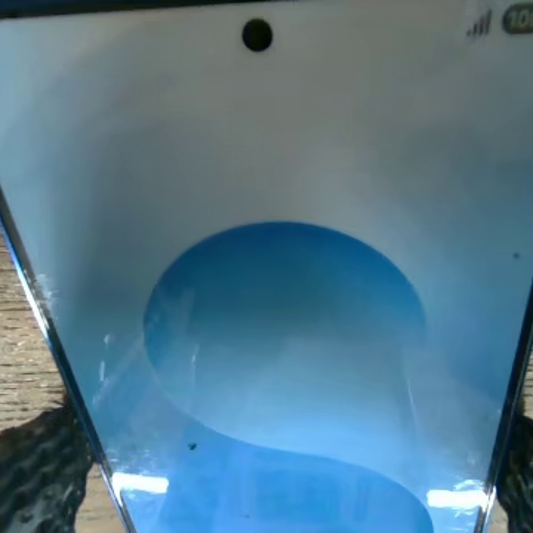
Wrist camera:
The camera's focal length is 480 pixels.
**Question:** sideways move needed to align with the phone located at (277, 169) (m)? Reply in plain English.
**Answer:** Close to 0.002 meters to the left.

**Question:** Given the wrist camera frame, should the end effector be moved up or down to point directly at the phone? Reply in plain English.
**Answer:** Nudge it up.

